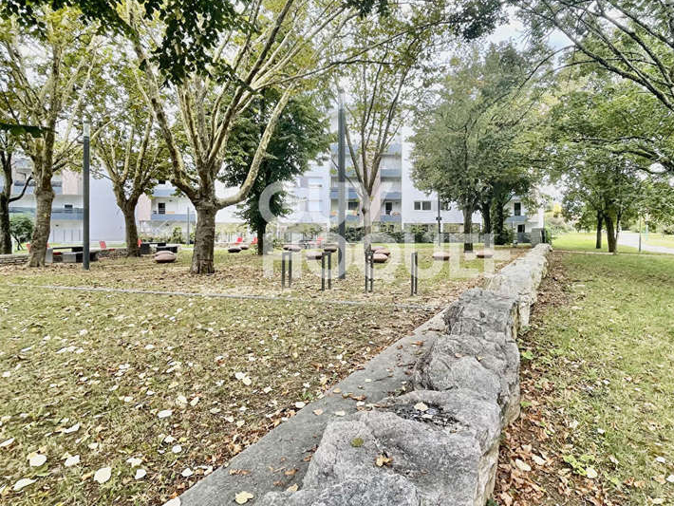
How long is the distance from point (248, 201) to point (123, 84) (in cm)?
831

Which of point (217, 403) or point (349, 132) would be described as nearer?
point (217, 403)

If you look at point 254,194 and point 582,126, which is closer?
point 582,126

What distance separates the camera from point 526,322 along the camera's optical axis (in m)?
5.61

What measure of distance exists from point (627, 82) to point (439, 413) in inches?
478

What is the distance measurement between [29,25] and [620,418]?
7.94 meters

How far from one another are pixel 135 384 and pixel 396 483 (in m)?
3.39

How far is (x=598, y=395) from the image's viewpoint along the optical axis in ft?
11.5

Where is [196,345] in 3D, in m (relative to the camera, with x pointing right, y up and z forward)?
(-1.77, -1.18, 5.15)

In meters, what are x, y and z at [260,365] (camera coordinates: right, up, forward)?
(-0.84, -1.29, 4.53)

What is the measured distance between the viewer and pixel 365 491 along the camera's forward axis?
156 centimetres

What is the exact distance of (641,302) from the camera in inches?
269

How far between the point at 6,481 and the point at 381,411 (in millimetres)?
2466

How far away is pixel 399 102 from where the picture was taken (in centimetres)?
1535

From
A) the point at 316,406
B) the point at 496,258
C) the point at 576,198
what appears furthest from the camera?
the point at 576,198

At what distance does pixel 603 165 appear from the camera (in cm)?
960

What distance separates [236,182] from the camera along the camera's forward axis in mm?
22096

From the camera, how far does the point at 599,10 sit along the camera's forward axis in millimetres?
7241

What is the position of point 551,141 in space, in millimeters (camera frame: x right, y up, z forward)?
(6936, 3588, 10687)

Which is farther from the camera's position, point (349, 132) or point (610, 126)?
point (349, 132)

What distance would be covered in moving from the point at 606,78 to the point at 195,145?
1255 centimetres

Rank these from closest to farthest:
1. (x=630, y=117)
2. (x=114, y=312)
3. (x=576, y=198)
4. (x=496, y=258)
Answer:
(x=114, y=312) → (x=630, y=117) → (x=496, y=258) → (x=576, y=198)

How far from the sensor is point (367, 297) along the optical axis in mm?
8106
